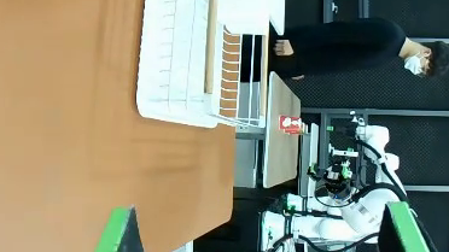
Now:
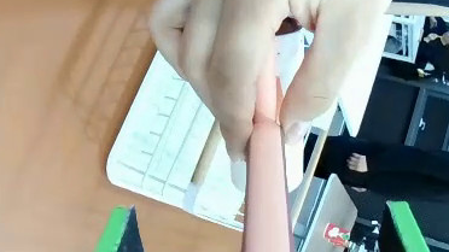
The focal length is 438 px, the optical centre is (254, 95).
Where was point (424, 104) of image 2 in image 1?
out of view
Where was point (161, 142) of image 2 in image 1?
[171, 75]
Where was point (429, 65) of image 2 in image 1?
out of view
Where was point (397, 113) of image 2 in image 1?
[309, 3]
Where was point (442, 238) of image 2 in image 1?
[383, 104]
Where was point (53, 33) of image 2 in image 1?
[87, 23]
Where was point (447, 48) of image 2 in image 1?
out of view
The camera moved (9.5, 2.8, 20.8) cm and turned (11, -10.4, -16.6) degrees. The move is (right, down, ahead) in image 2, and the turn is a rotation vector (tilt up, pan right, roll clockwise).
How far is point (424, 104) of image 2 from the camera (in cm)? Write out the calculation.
Same point in image 1: out of view, so can't triangulate
Depth by eye ≈ 478.1 cm
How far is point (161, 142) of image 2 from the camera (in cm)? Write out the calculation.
Same point in image 1: (171, 75)
Lens distortion: small
With the camera's turn undone = (171, 75) rotated by (-11, 10.4, 16.6) degrees = (247, 147)
Parallax in x = 247 - 161 = 86 px
Pixels from centre = 247 - 254 = -7 px
Depth = (focal length * move right - pixels from centre * move ahead) / parallax = (438 * 9.5 - (-7) * 20.8) / 86 = (4161 - (-145.6)) / 86 = 4306.6 / 86 = 50.1 cm
